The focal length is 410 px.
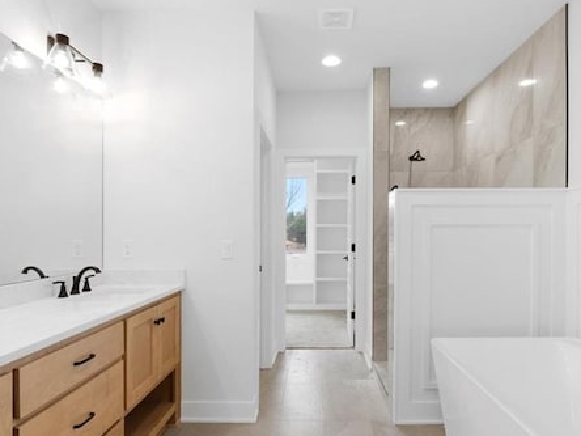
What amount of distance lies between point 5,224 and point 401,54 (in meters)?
3.02

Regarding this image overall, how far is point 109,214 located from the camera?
2721 mm

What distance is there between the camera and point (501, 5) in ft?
8.84

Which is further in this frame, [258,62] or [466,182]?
[466,182]

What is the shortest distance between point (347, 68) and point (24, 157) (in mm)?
2639

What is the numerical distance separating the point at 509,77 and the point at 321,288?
3996 millimetres

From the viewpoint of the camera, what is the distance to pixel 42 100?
222cm

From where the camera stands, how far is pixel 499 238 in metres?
2.60

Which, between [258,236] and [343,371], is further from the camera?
[343,371]

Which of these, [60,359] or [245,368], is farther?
[245,368]

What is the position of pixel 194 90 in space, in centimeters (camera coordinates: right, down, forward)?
(-63, -82, 272)

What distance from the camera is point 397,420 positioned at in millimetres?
2565

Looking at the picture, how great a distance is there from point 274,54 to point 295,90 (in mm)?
830

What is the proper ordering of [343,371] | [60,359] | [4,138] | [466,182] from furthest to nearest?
1. [466,182]
2. [343,371]
3. [4,138]
4. [60,359]

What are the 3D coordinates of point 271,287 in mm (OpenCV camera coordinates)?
(-176, 655, 3791)

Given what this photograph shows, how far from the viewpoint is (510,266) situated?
102 inches

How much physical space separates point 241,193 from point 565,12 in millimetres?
2344

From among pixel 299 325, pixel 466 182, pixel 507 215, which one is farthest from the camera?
pixel 299 325

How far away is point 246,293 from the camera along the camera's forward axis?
2.64 metres

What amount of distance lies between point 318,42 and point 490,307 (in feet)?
7.39

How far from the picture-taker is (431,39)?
3.18 m

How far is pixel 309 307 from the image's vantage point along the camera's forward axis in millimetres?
6409

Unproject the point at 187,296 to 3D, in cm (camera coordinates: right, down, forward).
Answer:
(-67, 52, 266)
